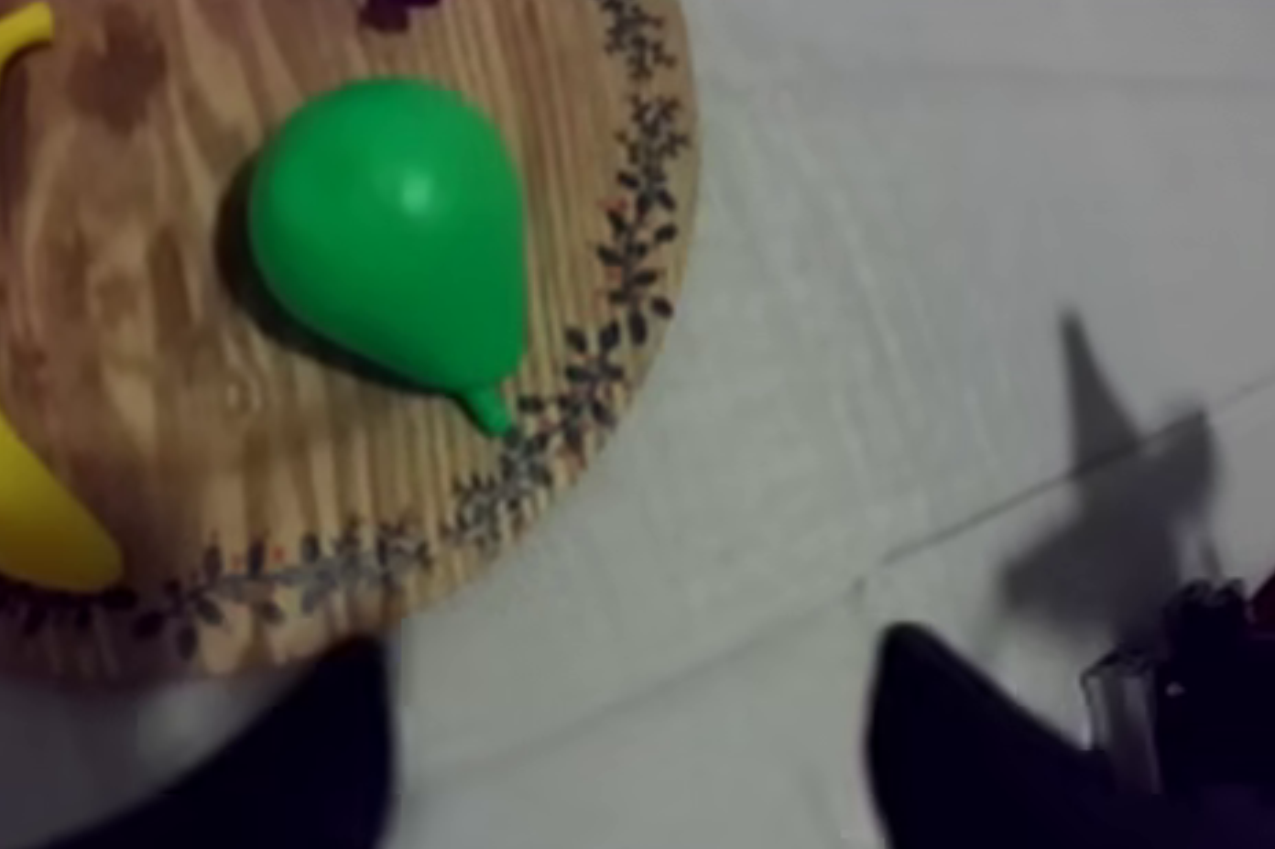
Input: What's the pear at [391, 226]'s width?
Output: about 6.8 cm
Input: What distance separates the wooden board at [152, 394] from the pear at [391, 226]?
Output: about 8.4 cm
